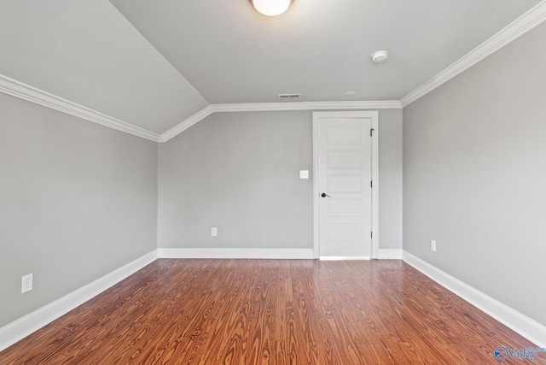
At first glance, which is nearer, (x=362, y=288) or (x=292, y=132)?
(x=362, y=288)

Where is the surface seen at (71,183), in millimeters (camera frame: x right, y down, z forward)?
(-1869, 8, 2086)

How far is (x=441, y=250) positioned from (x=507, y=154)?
4.07 feet

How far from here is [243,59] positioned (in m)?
2.15

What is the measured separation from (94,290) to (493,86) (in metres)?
4.18

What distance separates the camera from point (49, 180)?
189 cm

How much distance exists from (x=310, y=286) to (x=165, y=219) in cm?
236

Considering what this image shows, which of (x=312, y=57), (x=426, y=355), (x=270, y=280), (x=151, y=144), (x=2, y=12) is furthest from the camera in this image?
(x=151, y=144)

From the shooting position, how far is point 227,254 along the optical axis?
3410 millimetres

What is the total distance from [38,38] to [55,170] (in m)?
1.04

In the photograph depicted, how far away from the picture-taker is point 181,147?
11.3 ft

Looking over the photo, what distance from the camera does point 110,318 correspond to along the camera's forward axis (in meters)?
1.93

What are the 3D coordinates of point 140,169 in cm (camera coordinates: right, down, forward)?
(-182, -18, 308)

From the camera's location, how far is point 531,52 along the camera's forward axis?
162cm

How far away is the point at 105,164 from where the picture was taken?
97.7 inches

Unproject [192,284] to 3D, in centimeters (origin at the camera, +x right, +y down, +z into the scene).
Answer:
(-92, 116, 258)

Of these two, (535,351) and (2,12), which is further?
(535,351)

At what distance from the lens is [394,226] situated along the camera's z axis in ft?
10.9

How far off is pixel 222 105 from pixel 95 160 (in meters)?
1.74

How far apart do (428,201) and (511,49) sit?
162cm

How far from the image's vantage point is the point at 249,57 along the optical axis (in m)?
2.12

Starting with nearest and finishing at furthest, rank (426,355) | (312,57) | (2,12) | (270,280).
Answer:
1. (2,12)
2. (426,355)
3. (312,57)
4. (270,280)

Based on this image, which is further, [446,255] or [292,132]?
[292,132]
